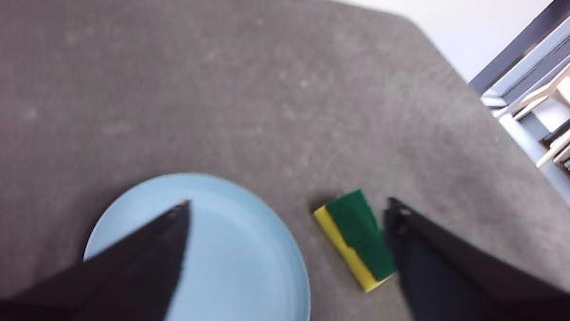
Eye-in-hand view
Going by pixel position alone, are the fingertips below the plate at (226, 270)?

No

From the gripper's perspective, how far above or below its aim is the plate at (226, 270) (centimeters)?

19 centimetres down

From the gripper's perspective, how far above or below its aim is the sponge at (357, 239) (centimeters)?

22 centimetres down

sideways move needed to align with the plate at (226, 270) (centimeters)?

6 centimetres to the left

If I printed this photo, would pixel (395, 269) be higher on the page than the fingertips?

No

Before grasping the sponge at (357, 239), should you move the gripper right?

Yes

